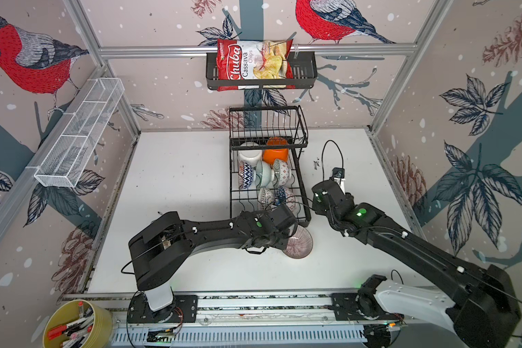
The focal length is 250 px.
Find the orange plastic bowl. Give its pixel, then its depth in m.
(269, 155), 1.053 m
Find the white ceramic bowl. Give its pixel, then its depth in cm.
(250, 153), 104.2 cm
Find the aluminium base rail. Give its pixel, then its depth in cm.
(274, 317), 73.5 cm
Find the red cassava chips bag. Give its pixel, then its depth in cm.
(236, 60), 89.4 cm
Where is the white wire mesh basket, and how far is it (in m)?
(65, 162), 0.717 m
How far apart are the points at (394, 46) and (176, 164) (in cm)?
99.2
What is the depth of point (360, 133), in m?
1.226
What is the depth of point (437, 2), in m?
0.823
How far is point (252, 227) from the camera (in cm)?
60.1
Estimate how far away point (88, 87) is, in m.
0.876
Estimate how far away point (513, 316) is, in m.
0.423
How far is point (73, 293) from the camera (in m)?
0.818
